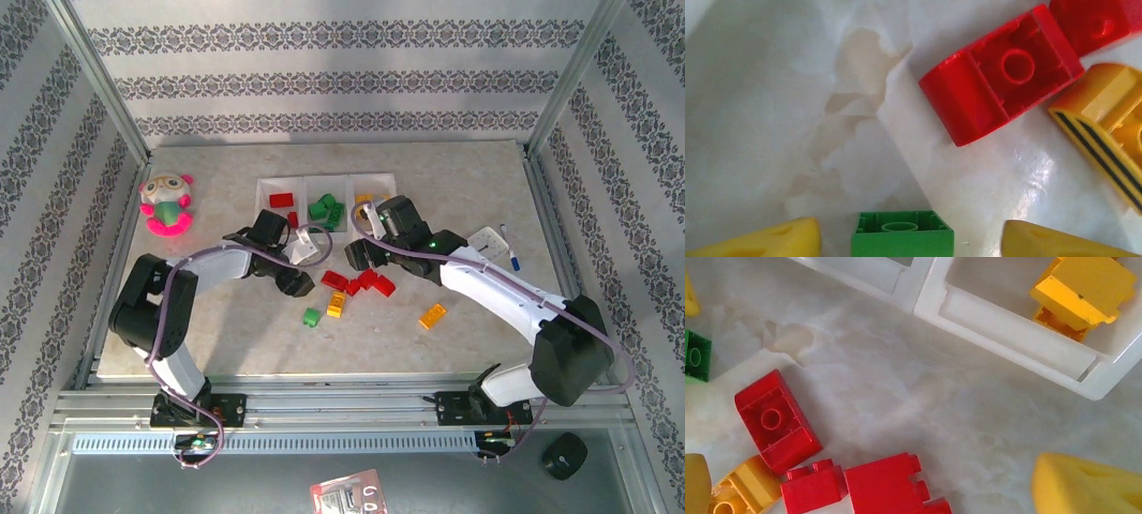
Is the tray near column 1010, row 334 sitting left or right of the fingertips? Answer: Right.
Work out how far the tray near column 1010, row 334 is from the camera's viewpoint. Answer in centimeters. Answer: Around 21.6 centimetres.
